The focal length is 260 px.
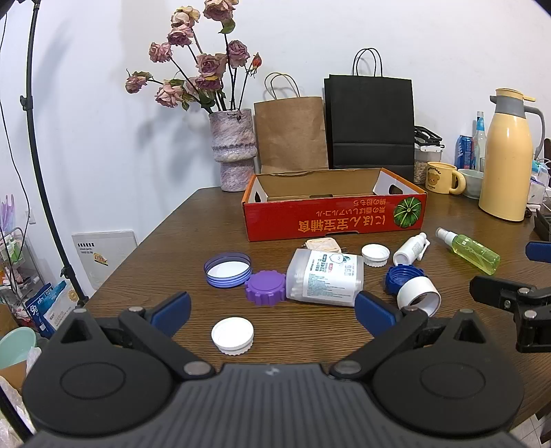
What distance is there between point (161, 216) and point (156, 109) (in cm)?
40.4

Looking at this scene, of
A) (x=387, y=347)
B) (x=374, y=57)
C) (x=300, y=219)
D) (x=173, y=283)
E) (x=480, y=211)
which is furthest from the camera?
(x=374, y=57)

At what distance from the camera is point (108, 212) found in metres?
0.929

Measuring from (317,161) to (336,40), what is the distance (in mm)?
415

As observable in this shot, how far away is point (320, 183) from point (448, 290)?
419 mm

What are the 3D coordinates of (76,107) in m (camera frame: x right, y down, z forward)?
(-0.817, -0.511, 0.739)

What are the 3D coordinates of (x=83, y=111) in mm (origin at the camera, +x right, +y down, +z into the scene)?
(-772, -481, 750)

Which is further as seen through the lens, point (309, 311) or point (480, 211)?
point (480, 211)

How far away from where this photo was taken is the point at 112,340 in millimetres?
79

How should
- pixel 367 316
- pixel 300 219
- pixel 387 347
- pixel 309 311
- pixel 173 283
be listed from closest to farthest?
pixel 387 347 < pixel 367 316 < pixel 309 311 < pixel 173 283 < pixel 300 219

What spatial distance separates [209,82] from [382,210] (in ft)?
1.616

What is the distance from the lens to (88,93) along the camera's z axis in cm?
71.8

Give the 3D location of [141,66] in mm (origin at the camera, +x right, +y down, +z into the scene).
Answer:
(-468, -578, 685)

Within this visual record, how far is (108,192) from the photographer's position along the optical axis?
89.1 centimetres

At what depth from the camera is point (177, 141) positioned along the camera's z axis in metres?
0.802

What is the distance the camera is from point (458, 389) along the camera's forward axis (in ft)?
0.133

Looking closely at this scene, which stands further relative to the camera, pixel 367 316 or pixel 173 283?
pixel 173 283

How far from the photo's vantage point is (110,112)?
75.7cm

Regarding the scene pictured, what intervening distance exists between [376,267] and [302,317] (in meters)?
0.138

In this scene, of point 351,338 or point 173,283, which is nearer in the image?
point 351,338

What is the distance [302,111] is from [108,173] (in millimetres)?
770

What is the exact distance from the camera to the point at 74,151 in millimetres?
821

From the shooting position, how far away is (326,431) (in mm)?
38
